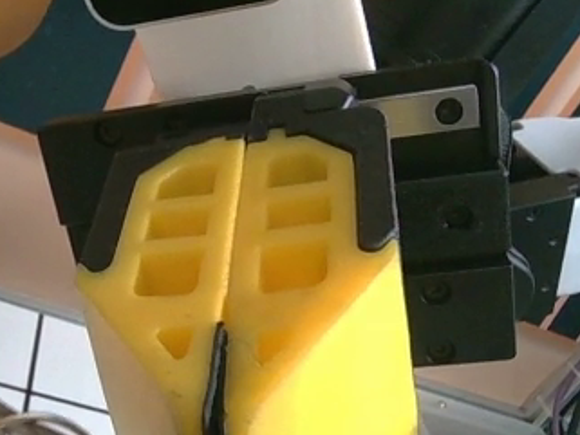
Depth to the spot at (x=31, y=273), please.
Estimated at 64.7cm.
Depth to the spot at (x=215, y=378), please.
Estimated at 9.1cm.
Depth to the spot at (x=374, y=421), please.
Estimated at 10.4cm.
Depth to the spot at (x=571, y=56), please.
Estimated at 65.7cm.
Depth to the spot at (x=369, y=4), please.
Estimated at 21.7cm.
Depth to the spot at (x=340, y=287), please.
Estimated at 10.0cm.
